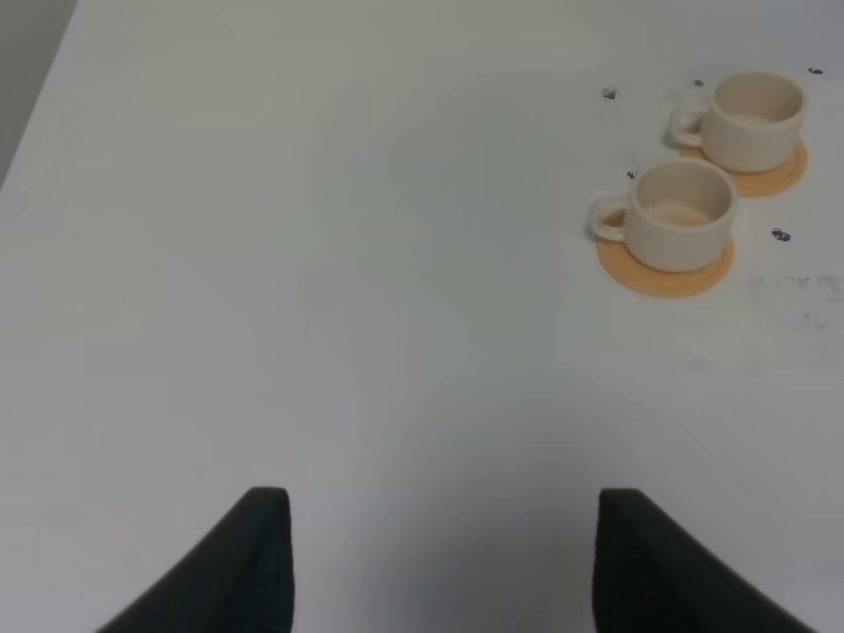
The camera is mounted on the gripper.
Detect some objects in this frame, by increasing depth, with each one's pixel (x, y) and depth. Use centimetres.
1. round orange coaster: [615, 257], 41.6 cm
2. beige cup: [677, 215], 41.8 cm
3. round orange coaster: [782, 178], 44.0 cm
4. beige cup: [753, 120], 44.9 cm

